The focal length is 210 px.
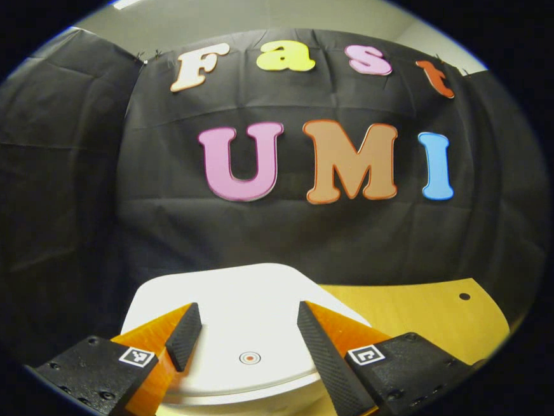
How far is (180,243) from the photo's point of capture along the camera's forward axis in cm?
73.0

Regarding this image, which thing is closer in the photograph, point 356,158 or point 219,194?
point 356,158

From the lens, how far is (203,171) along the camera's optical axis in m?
0.675

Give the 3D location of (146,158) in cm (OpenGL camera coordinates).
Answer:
(-53.6, 24.6, -68.8)

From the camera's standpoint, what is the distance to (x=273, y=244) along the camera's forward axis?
0.676m

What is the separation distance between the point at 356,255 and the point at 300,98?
639 millimetres

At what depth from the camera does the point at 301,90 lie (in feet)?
1.939

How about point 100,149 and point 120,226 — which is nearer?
point 100,149

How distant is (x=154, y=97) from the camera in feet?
2.173

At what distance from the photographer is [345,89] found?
0.568 m

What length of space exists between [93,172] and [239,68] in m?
0.723

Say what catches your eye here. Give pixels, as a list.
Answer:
- pale ceiling [236,13]

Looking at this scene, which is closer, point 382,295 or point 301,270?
point 382,295

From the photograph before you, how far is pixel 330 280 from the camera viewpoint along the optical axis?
2.187 feet

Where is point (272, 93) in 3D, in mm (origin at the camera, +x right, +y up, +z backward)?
(-2, 459, -606)

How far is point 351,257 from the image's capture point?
648mm

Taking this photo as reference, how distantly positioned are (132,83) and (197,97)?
428 millimetres

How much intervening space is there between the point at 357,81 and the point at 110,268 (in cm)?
126.7
